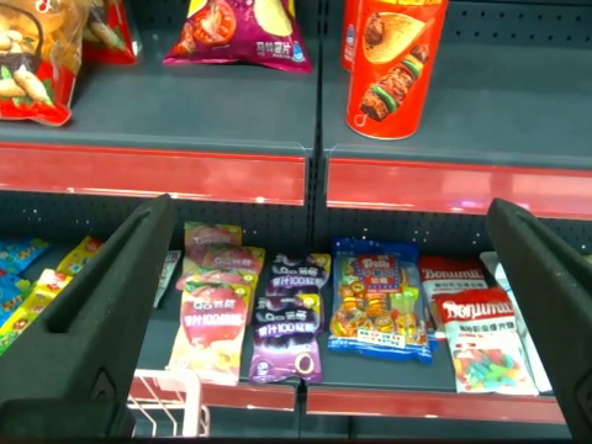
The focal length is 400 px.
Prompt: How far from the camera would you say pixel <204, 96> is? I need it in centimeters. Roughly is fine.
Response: 40 centimeters.

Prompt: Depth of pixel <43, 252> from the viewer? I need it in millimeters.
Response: 816 millimeters.

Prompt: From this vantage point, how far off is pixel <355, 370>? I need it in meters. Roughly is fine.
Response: 0.61 meters.

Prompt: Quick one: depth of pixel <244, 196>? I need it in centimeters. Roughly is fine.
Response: 33 centimeters.

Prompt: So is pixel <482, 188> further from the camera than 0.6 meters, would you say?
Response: Nope.

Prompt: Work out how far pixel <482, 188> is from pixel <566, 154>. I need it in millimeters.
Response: 79 millimeters.

